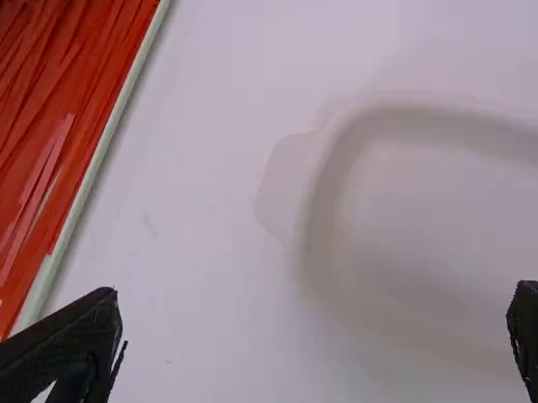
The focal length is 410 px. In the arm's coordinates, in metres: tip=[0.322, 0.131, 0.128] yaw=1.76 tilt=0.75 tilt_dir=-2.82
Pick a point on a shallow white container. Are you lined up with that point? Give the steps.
Shallow white container: pixel (294, 183)
Spot straight below the gripper: (351, 289)
Error right in the image ≈ -0.029 m
Error up in the image ≈ 0.058 m
Image right, in the arm's axes = (cos(yaw), sin(yaw)) = (cos(1.76), sin(1.76)) = (-0.188, 0.982)
Image up, in the arm's axes = (-sin(yaw), cos(yaw)) = (-0.982, -0.188)
Move = error right × image right + error up × image up = -0.029 × (-0.188, 0.982) + 0.058 × (-0.982, -0.188) = (-0.052, -0.039) m
New position = tip + move = (0.322, 0.131) + (-0.052, -0.039) = (0.270, 0.092) m
Length of the move = √((-0.052)² + (-0.039)²) = 0.065 m
Lined up (within 0.02 m)? 0.065 ≥ 0.02, so no
